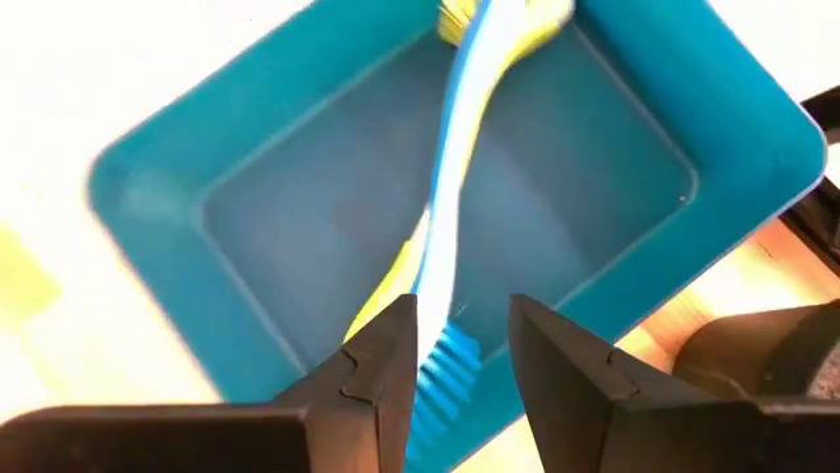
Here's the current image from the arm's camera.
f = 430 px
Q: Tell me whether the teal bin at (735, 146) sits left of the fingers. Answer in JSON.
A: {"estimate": false}
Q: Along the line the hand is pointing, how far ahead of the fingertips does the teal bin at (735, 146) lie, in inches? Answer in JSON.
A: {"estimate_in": 4.3}
